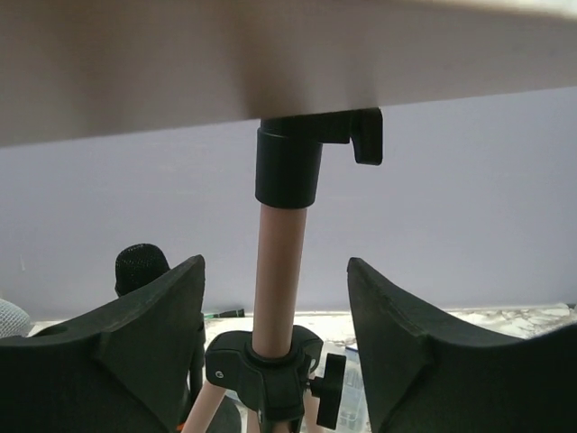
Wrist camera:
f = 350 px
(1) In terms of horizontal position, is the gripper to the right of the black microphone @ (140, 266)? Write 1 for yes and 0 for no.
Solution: 1
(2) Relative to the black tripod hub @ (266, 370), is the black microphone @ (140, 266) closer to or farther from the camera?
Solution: Farther
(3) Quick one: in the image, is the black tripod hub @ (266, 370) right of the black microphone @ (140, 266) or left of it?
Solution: Right
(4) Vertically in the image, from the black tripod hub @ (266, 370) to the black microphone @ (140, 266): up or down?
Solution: Up
